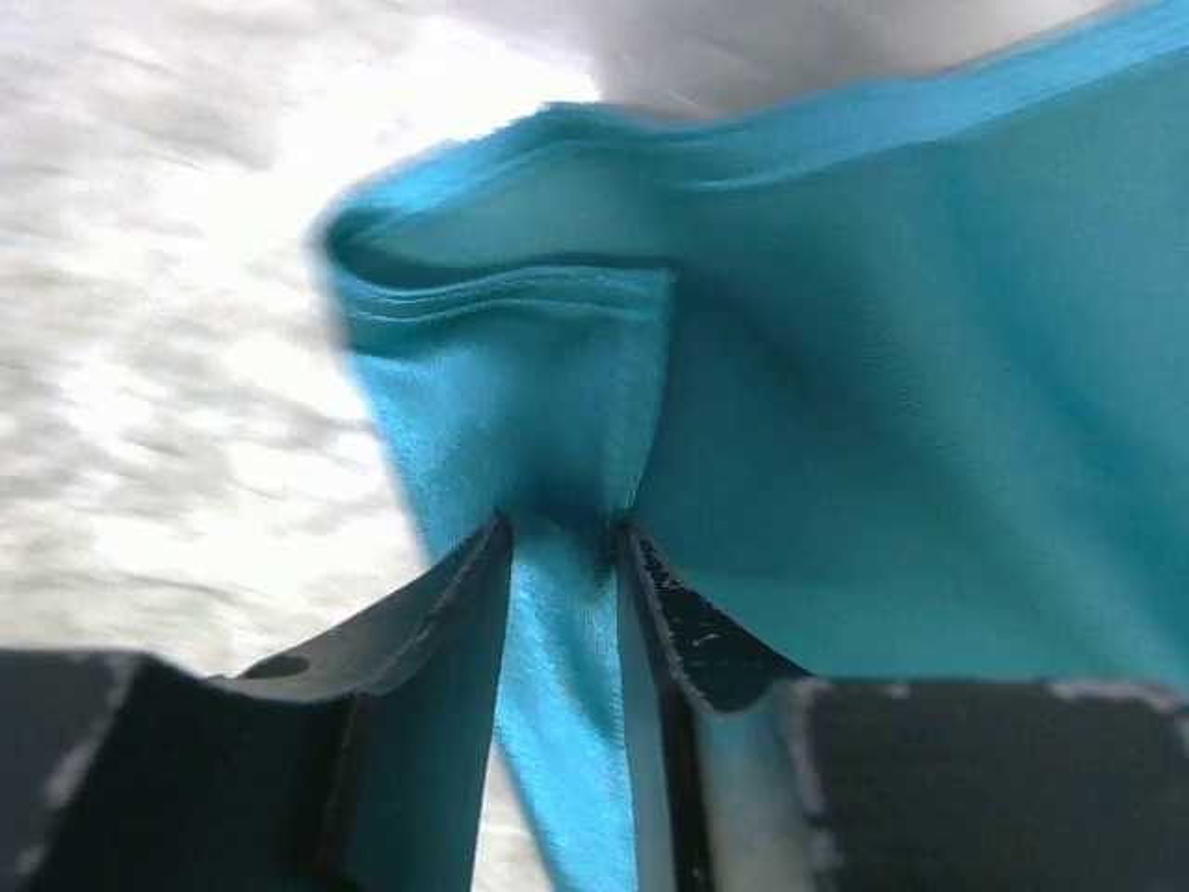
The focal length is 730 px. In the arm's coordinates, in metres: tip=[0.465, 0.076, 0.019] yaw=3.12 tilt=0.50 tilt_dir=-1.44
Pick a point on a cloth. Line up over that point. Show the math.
Cloth: at (851, 339)
Spot straight below the gripper: (566, 523)
Gap right in the image ≈ 0.053 m
Gap up in the image ≈ 0.041 m
Image right, in the arm's axes = (cos(yaw), sin(yaw)) = (cos(3.12), sin(3.12)) = (-1.000, 0.022)
Image up, in the arm's axes = (-sin(yaw), cos(yaw)) = (-0.022, -1.000)
Move = gap right × image right + gap up × image up = 0.053 × (-1.000, 0.022) + 0.041 × (-0.022, -1.000) = (-0.054, -0.040) m
Target = tip + move = (0.465, 0.076) + (-0.054, -0.040) = (0.411, 0.036) m
Distance to move = √((-0.054)² + (-0.040)²) = 0.067 m
Lined up before the move (within 0.02 m)? 0.067 ≥ 0.02, so no
